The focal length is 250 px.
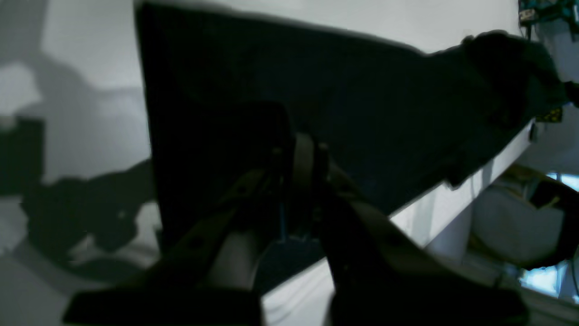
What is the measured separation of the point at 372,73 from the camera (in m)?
0.278

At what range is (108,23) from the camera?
14.4 centimetres

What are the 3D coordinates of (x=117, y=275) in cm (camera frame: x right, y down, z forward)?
(-12.2, 7.6, 16.8)

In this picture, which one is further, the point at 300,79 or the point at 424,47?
the point at 424,47

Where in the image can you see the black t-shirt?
(316, 91)

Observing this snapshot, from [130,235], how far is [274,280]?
0.138m

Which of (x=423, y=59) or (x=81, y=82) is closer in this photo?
(x=81, y=82)

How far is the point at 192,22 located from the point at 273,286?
9.21 inches

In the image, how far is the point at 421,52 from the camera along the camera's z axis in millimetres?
330

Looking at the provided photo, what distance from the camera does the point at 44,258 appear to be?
0.144 meters

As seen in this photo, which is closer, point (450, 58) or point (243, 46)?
point (243, 46)

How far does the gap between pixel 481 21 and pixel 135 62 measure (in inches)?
21.30

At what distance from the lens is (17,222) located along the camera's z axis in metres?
0.135

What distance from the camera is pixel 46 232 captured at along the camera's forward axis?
0.143 m

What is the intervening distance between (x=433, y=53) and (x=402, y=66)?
79 mm

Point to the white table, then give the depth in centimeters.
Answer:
(82, 68), 14.0 centimeters

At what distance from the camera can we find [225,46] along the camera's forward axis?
0.169 meters

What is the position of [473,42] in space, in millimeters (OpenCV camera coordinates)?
(305, -210, 413)

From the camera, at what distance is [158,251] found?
0.579 feet
